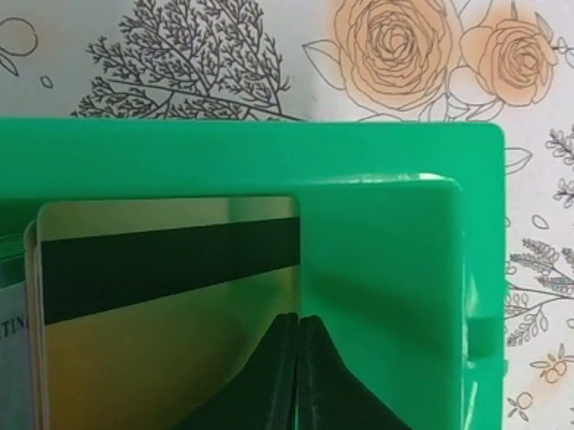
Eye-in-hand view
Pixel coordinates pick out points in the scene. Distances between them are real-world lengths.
What's the as-the-crow-flies distance from pixel column 297, row 187 to pixel column 477, row 395?
=> ~5.0 cm
From the viewpoint of this shot, is pixel column 297, row 187 under 20 cm away? Return a boolean.
=> True
I'm wondering how far pixel column 159, row 163 is from pixel column 480, row 50.
=> ~13.5 cm
Which is farther from the spot the photo was taken from, pixel column 538, row 257 or pixel column 266, row 339?
=> Pixel column 538, row 257
Guess how far pixel column 404, row 256 is from the lens.
=> ~11.6 cm
I'd like the distance from the camera to pixel column 480, row 50.
=> ~19.0 cm
What's the range from the camera to pixel column 477, row 395?
=> ~10.8 cm
